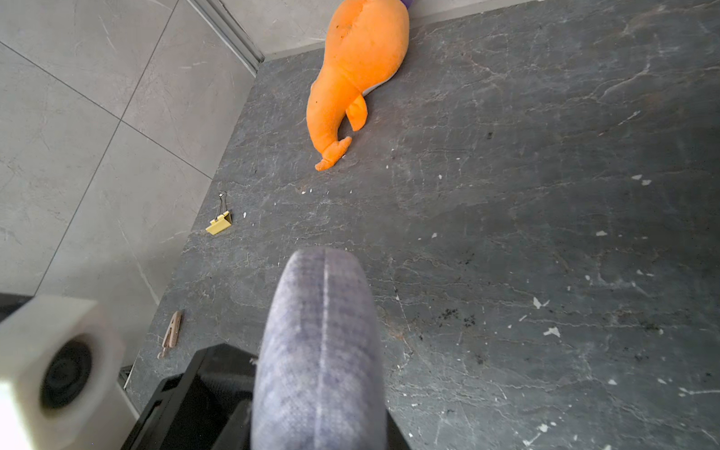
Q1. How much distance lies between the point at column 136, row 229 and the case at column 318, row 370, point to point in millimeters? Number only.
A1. 666

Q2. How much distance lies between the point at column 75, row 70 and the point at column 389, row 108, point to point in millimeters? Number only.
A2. 516

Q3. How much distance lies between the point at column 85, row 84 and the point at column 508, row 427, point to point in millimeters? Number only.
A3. 729

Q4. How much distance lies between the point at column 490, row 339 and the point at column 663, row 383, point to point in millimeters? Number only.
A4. 109

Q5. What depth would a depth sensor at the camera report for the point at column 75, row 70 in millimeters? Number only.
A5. 451

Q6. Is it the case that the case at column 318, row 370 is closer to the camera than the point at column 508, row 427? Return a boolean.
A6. true

